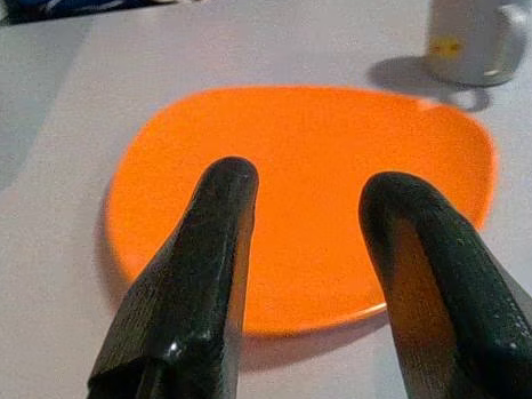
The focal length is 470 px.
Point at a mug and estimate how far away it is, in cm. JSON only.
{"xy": [481, 2], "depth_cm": 33.3}
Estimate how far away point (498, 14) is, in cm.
33.3
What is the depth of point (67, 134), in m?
0.36
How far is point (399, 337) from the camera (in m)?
0.09
